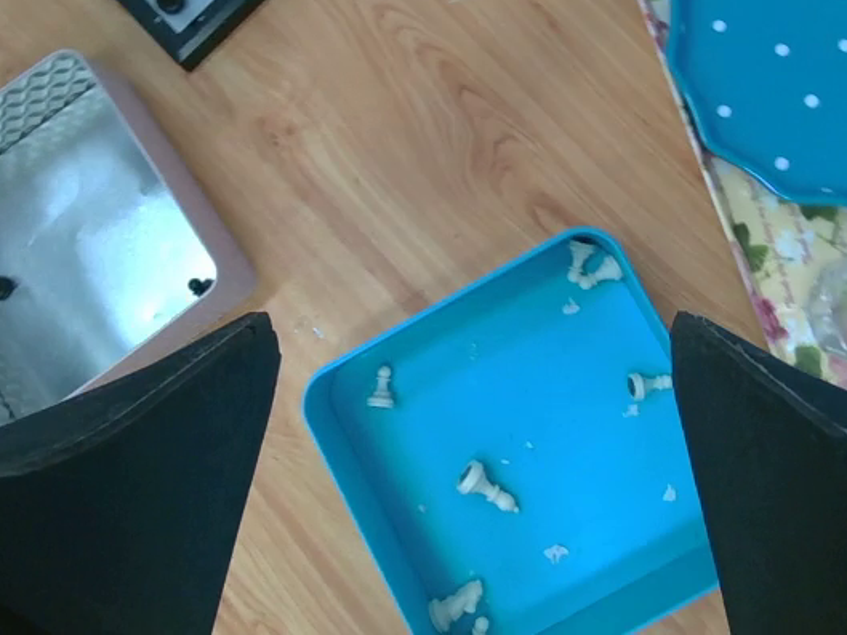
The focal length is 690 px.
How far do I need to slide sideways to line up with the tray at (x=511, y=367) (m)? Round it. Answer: Right by 0.03 meters
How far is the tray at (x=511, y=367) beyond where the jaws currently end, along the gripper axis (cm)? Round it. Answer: Approximately 12 centimeters
